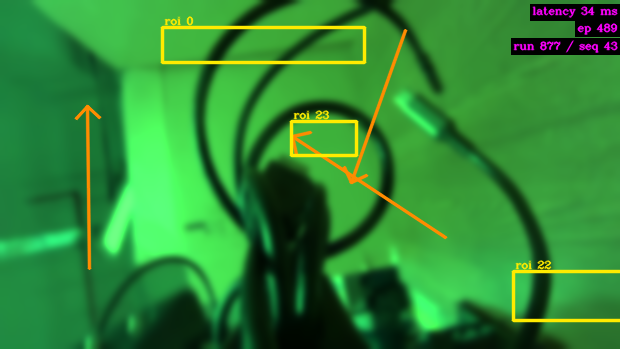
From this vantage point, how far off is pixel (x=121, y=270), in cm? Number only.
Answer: 347.9
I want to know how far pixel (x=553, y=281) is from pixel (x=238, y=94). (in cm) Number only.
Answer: 96.8
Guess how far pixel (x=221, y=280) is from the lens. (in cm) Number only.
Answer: 102.3
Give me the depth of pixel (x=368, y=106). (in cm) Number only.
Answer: 100.0
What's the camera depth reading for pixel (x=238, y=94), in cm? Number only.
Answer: 108.1
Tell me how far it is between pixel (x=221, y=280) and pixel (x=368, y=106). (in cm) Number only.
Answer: 73.3
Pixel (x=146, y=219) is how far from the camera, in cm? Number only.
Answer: 103.8
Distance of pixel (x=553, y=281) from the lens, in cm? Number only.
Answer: 39.0
